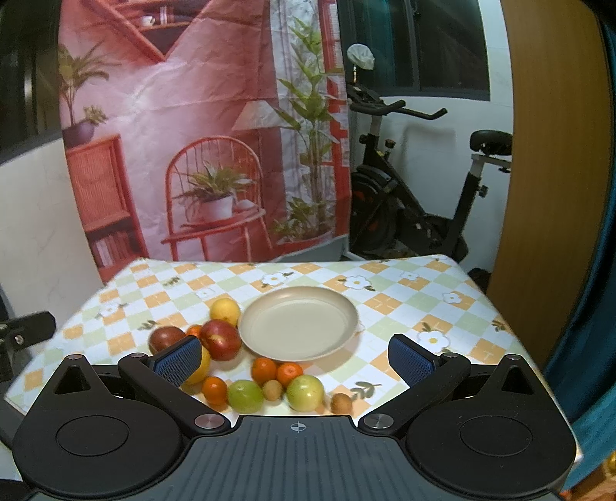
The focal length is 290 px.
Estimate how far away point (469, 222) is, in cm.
132.3
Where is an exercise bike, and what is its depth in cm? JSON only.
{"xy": [390, 223], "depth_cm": 143.3}
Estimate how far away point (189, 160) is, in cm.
96.2
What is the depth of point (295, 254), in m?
1.420
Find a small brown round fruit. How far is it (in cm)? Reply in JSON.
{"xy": [165, 336], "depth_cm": 39.7}
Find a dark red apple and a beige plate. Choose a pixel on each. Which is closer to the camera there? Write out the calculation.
Dark red apple: pixel (219, 336), depth ≈ 40.0 cm
Beige plate: pixel (292, 324), depth ≈ 48.8 cm
Compare the depths: 40.0 < 48.8
Closer to the camera: dark red apple
